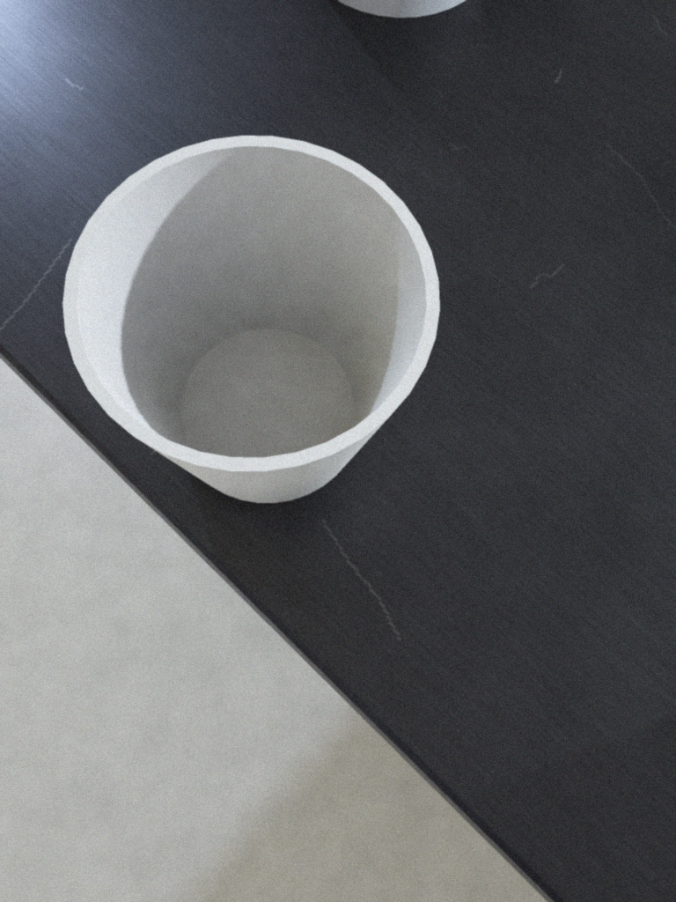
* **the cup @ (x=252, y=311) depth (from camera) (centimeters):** 25.2
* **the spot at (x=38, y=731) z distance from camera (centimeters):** 101.5
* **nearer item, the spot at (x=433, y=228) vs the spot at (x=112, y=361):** spot at (x=112, y=361)
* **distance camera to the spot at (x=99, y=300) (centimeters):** 19.5
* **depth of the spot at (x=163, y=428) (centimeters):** 21.9
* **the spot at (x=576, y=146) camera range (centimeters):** 29.1
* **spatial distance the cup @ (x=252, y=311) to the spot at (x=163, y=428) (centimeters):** 5.3
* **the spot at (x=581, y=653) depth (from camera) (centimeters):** 23.7
